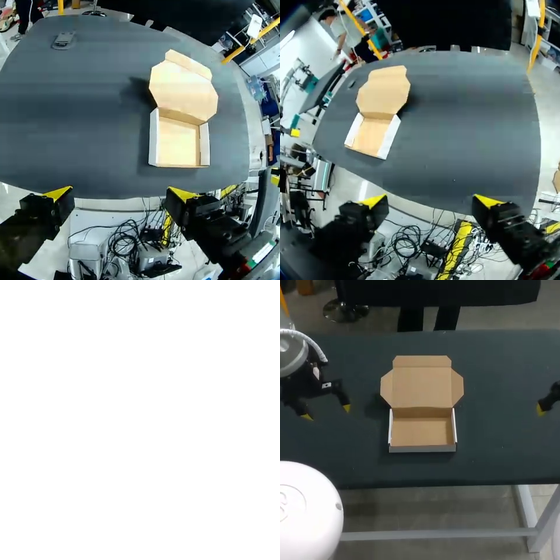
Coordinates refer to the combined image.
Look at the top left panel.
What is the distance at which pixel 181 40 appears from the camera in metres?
0.53

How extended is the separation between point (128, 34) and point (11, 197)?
4.704 feet

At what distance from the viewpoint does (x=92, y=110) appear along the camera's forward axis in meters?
0.32

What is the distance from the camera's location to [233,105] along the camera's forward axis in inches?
22.80

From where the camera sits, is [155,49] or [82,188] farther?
[155,49]

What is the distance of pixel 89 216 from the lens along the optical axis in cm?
83.2

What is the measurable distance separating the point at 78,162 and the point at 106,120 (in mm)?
125

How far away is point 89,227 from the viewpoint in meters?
0.81

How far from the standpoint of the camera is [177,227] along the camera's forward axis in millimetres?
1188

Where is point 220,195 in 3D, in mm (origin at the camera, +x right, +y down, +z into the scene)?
(1081, 707, 1432)

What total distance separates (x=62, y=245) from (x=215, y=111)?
1426mm

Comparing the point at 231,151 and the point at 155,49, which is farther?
the point at 231,151

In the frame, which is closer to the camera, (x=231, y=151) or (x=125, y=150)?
(x=125, y=150)

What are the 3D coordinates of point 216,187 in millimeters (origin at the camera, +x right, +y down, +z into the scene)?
(301, 179, 436)

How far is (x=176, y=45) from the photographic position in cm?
49.9

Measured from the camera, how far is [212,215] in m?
0.06

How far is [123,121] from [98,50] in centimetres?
26.0
